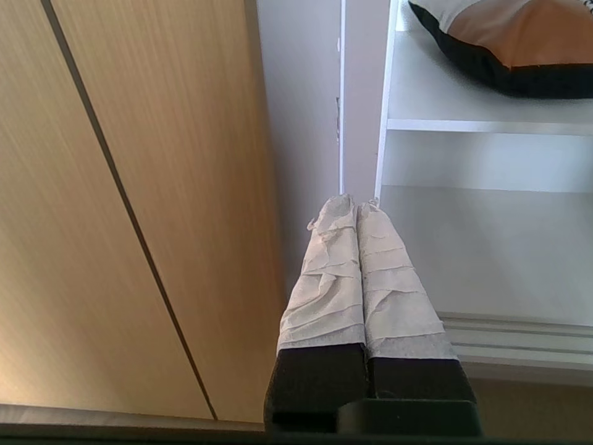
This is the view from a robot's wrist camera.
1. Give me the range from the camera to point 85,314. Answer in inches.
Approx. 24.2 in
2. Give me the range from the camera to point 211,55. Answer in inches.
Approx. 13.6 in
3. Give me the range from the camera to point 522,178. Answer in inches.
Approx. 43.9 in
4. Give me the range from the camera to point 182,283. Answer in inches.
Approx. 21.5 in
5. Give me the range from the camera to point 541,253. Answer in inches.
Approx. 37.2 in
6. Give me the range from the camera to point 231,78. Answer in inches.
Approx. 14.0 in
